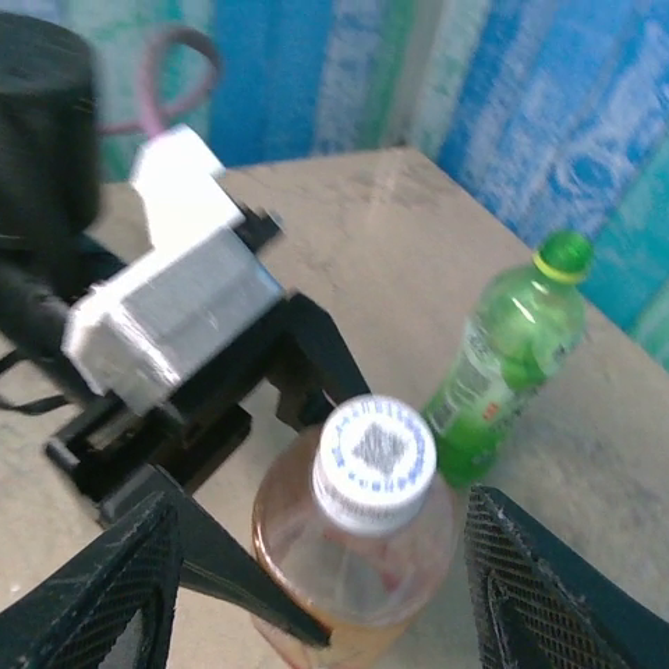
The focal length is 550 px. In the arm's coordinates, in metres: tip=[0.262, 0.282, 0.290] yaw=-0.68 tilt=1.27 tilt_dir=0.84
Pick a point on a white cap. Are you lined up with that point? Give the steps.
White cap: at (375, 460)
Spot straight below the gripper: below the picture
Offset right in the picture ≈ 0.017 m
Offset up in the picture ≈ 0.028 m
Picture right, in the arm's axes = (cos(yaw), sin(yaw)) = (cos(-0.68), sin(-0.68)) = (0.778, -0.629)
Picture up, in the arm's axes = (-sin(yaw), cos(yaw)) = (0.629, 0.778)
Move = offset right * picture right + offset up * picture up = 0.017 * (0.778, -0.629) + 0.028 * (0.629, 0.778) = (0.031, 0.011) m
Goal = tip + move = (0.262, 0.282) + (0.031, 0.011) = (0.293, 0.293) m
Distance to move = sqrt(0.031^2 + 0.011^2) = 0.033 m
Lined up (within 0.02 m)? 0.033 >= 0.02, so no
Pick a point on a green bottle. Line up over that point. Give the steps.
Green bottle: at (524, 328)
Spot straight below the gripper: below the picture
Offset right in the picture ≈ 0.138 m
Offset up in the picture ≈ 0.182 m
Picture right, in the arm's axes = (cos(yaw), sin(yaw)) = (cos(-0.68), sin(-0.68)) = (0.778, -0.629)
Picture up, in the arm's axes = (-sin(yaw), cos(yaw)) = (0.629, 0.778)
Move = offset right * picture right + offset up * picture up = 0.138 * (0.778, -0.629) + 0.182 * (0.629, 0.778) = (0.222, 0.055) m
Goal = tip + move = (0.262, 0.282) + (0.222, 0.055) = (0.484, 0.337) m
Distance to move = sqrt(0.222^2 + 0.055^2) = 0.229 m
Lined up before the move (within 0.02 m)? 0.229 >= 0.02, so no
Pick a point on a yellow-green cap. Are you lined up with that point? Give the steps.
Yellow-green cap: at (563, 257)
Spot straight below the gripper: below the picture
Offset right in the picture ≈ 0.146 m
Offset up in the picture ≈ 0.198 m
Picture right, in the arm's axes = (cos(yaw), sin(yaw)) = (cos(-0.68), sin(-0.68)) = (0.778, -0.629)
Picture up, in the arm's axes = (-sin(yaw), cos(yaw)) = (0.629, 0.778)
Move = offset right * picture right + offset up * picture up = 0.146 * (0.778, -0.629) + 0.198 * (0.629, 0.778) = (0.238, 0.062) m
Goal = tip + move = (0.262, 0.282) + (0.238, 0.062) = (0.500, 0.344) m
Distance to move = sqrt(0.238^2 + 0.062^2) = 0.246 m
Lined up (within 0.02 m)? 0.246 >= 0.02, so no
